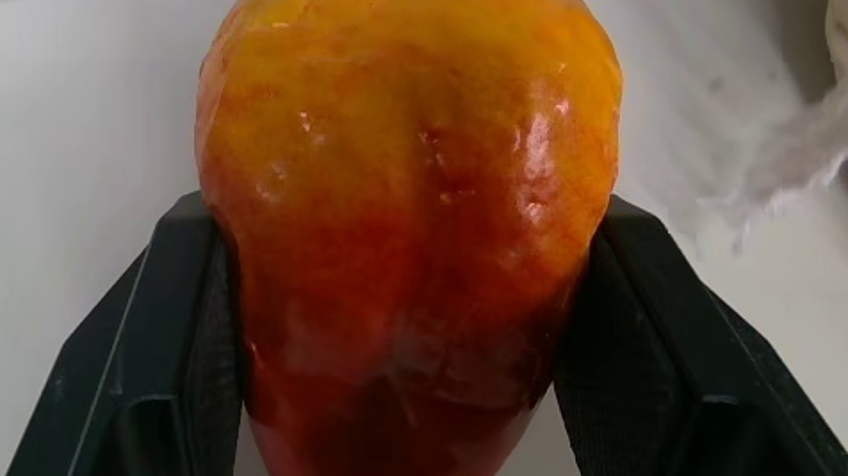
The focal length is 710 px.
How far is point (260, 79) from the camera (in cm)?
7.4
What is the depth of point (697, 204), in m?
0.126
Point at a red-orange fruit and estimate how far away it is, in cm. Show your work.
Position in the image: (407, 220)
Edges: (226, 231), (589, 249)
Size in pixels = √((589 - 226)² + (249 - 231)²) = 363 px
Real size ≈ 3.8 cm
Distance from the camera = focal length × real size / size in pixels = 710 × 3.8 / 363 = 7.4 cm
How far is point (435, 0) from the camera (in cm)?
7.6
